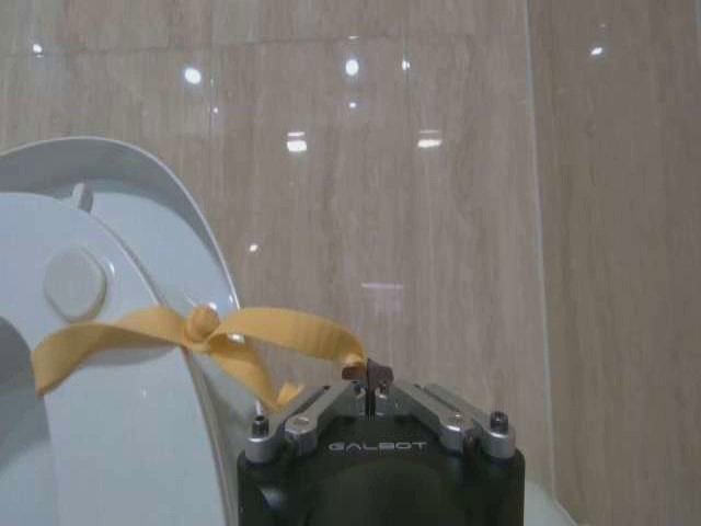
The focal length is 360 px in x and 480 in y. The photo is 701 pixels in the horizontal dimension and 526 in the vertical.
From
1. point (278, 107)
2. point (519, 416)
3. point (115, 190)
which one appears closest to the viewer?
point (115, 190)

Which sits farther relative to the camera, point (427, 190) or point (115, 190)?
point (427, 190)

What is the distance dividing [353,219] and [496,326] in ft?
0.924

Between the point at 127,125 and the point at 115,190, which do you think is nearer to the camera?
the point at 115,190

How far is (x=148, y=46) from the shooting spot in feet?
2.197

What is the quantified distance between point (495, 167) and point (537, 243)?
123mm

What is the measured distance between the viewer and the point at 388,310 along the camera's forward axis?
614 mm

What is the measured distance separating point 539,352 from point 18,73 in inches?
40.50

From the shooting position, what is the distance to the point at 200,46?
667 mm

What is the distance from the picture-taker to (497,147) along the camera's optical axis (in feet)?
2.069

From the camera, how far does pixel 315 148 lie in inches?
25.29

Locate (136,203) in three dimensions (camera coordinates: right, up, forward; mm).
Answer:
(-185, 40, 297)

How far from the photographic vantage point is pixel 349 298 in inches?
24.34

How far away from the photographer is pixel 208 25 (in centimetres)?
67.0

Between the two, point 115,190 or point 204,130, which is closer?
point 115,190

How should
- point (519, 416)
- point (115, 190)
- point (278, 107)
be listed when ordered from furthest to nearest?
1. point (278, 107)
2. point (519, 416)
3. point (115, 190)

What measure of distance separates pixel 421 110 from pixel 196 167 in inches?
16.32

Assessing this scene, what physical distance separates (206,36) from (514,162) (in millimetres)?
595

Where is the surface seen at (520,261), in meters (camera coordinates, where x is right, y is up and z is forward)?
(0.284, 0.007, 0.613)

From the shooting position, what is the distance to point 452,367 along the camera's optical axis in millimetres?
594

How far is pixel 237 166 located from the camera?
644 millimetres

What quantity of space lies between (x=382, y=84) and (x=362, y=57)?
5.6 centimetres

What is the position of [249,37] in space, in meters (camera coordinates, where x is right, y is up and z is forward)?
(-0.201, 0.323, 0.665)
